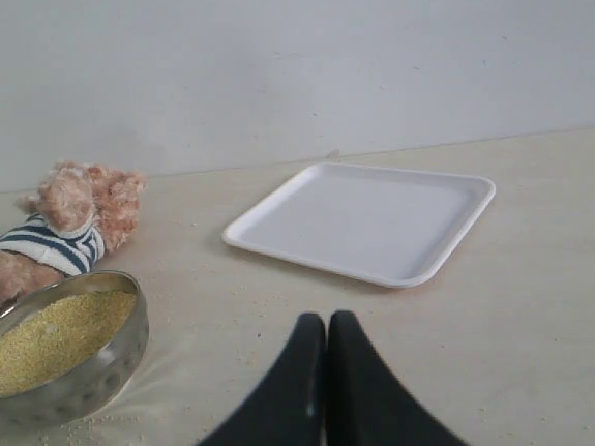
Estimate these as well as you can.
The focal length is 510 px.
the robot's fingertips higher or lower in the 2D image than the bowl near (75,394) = higher
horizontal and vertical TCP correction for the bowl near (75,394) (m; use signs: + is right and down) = -0.171, +0.168
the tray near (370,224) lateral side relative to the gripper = right
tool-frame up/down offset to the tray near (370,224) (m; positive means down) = +0.128
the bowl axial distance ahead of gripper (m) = 0.186
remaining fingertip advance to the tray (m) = 0.397
